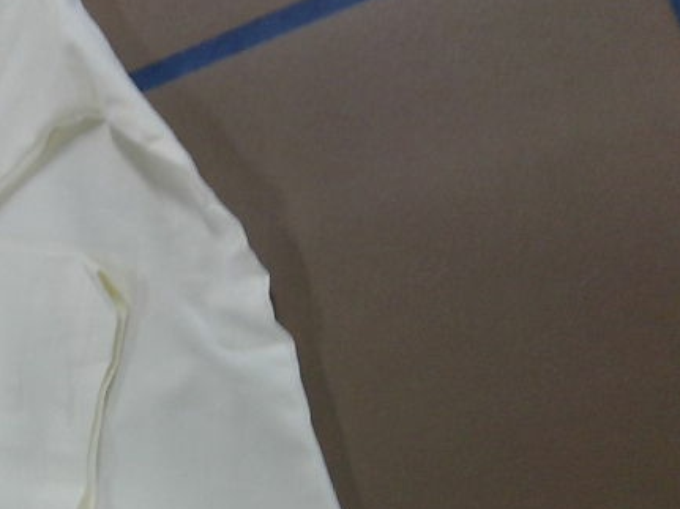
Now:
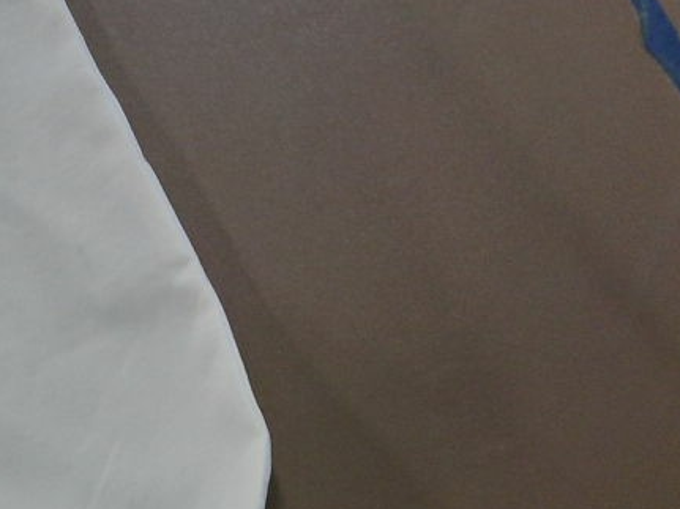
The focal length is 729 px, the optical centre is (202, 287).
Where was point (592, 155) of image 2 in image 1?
out of view
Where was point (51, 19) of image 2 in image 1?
[310, 485]
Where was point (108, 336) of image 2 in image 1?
out of view
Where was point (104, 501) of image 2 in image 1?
out of view
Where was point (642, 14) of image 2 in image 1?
out of view
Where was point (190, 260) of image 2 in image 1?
out of view
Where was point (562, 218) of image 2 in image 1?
out of view
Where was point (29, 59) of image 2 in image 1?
out of view
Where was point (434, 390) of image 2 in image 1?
out of view
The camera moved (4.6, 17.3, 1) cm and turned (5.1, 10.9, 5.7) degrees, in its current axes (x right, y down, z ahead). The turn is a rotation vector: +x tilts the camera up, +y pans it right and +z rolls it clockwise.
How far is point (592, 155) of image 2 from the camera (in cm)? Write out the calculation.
Same point in image 1: out of view, so can't triangulate
Depth ≈ 20.0 cm
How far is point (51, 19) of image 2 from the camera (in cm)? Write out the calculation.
Same point in image 1: (310, 485)
Lens distortion: small
Corrected for the turn = (310, 485) rotated by (-5.1, -10.9, -5.7) degrees = (194, 549)
Disparity in y = 549 - 19 = 530 px
Pixels from centre = 549 - 287 = 262 px
Depth = (focal length * move down - pixels from centre * move ahead) / disparity = (729 * 17.3 - 262 * 1) / 530 = (12611.7 - 262) / 530 = 12349.7 / 530 = 23.3 cm
